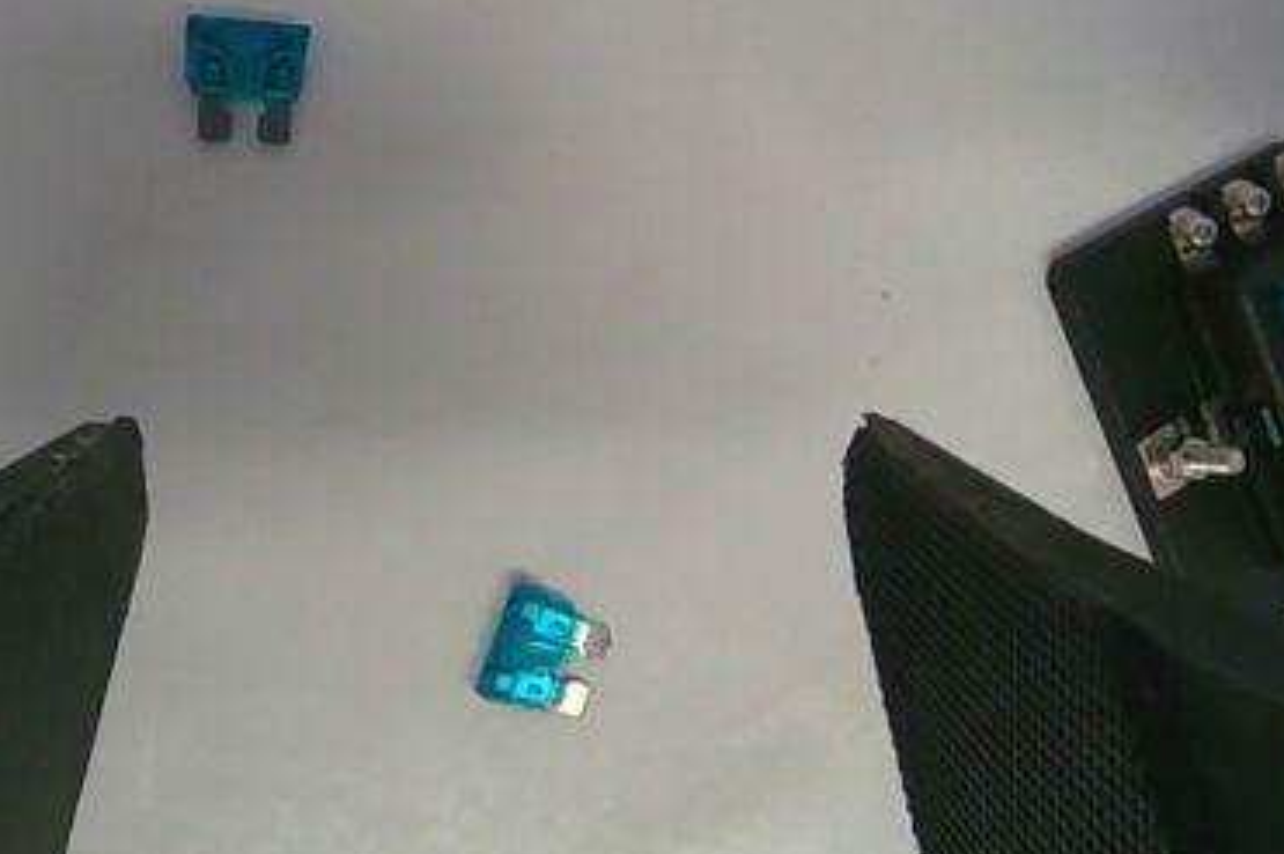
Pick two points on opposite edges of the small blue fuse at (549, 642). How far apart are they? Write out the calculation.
Physical size ≈ 1.9 cm
Edge pixels: (524, 706), (568, 597)
Size in pixels = √((568 - 524)² + (706 - 597)²) = 118 px
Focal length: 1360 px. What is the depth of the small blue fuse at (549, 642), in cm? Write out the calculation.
Depth = focal length · physical size / size in pixels = 1360 · 1.9 / 118 = 21.9 cm
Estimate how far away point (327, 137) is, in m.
0.215
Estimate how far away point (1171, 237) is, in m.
0.259
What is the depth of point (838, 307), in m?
0.242
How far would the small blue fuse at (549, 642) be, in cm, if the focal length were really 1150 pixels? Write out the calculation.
Depth = focal length · physical size / size in pixels = 1150 · 1.9 / 118 = 18.5 cm
